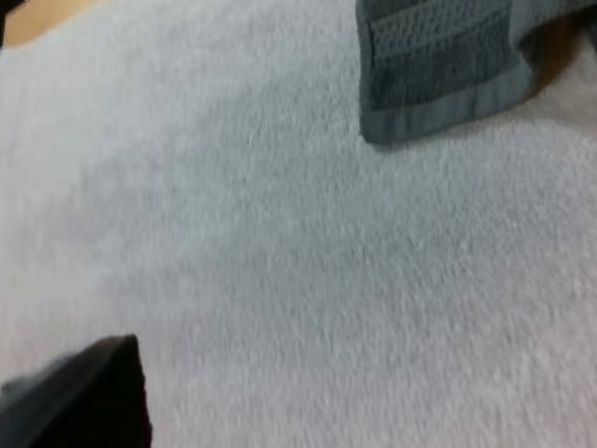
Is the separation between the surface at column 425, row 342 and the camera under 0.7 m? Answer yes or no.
Yes.
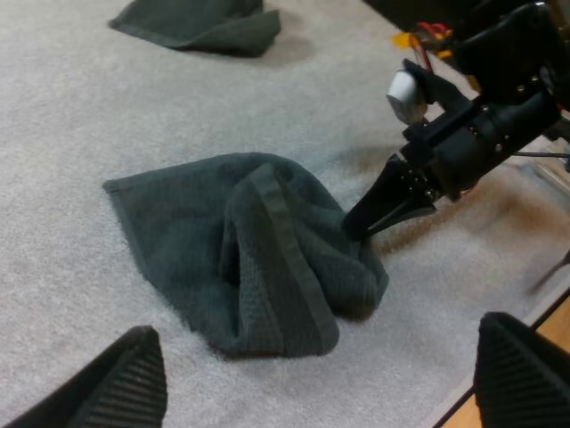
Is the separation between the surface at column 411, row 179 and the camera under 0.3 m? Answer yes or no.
No.
